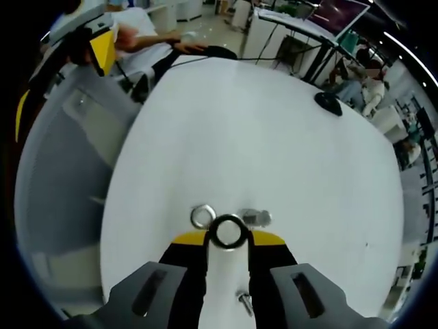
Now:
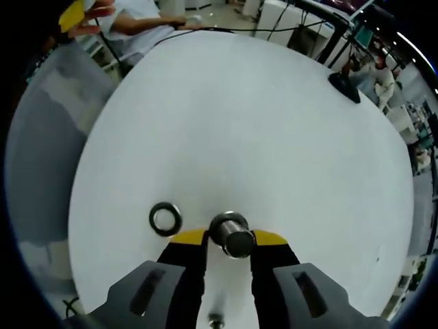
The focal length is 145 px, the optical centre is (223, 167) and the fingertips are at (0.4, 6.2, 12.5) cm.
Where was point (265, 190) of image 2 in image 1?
[263, 197]
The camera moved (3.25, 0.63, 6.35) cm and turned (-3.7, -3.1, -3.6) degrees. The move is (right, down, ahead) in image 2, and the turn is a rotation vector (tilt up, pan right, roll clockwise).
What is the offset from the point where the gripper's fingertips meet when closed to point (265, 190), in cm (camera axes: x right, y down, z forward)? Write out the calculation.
Match in image 1: (263, 197)
Lens distortion: small
Corrected for the turn = (263, 197) rotated by (3.7, 3.1, 3.6) degrees = (269, 190)
Parallax in x = 269 - 265 = 4 px, too small to triangulate
Depth ≈ 14.3 cm
Right of the camera ≈ 4.3 cm
Down from the camera ≈ 2.4 cm
Offset = (right, down, depth) - fingertips = (4.3, 2.4, 14.3) - (0.4, 6.2, 12.5) = (3.9, -3.8, 1.8) cm
Between the fingers? no
